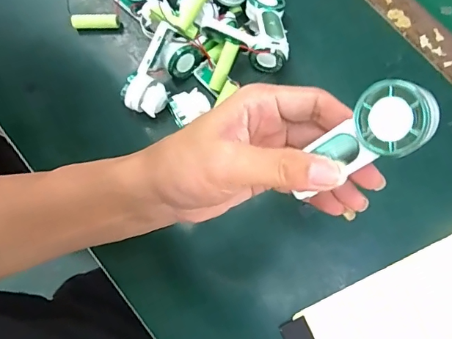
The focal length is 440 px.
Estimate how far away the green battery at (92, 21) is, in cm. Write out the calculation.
Opposite edges: (70, 23), (120, 22)
Actual size ≈ 5.5 cm
Size in pixels = sqrt((120 - 70)^2 + (23 - 22)^2) = 50 px
Depth = focal length * actual size / size in pixels = 440 * 5.5 / 50 = 48.4 cm
